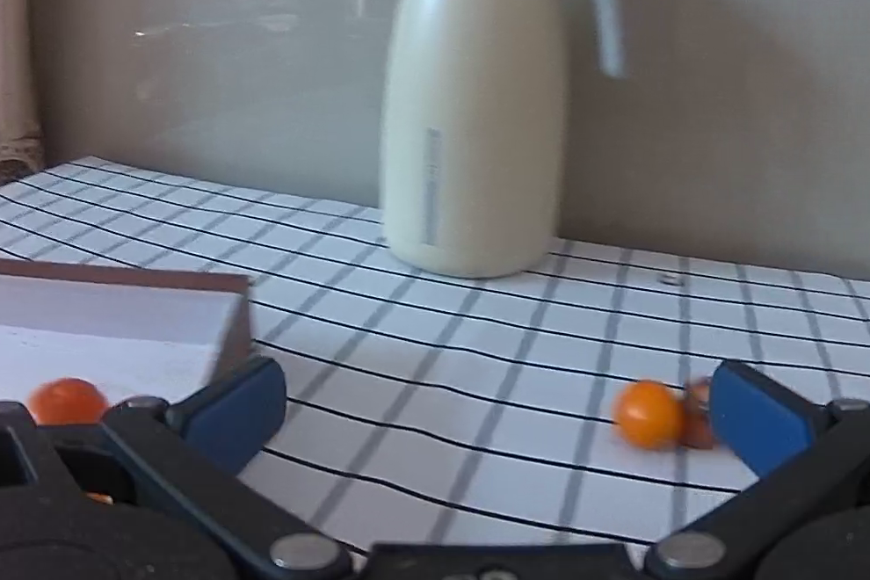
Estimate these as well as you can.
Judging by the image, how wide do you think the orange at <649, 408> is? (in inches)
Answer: 1.3
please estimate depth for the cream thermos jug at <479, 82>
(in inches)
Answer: 16.6
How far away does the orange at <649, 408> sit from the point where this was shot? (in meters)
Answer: 0.293
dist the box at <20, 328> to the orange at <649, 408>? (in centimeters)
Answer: 37.0
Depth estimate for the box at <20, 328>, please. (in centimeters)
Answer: 32.3
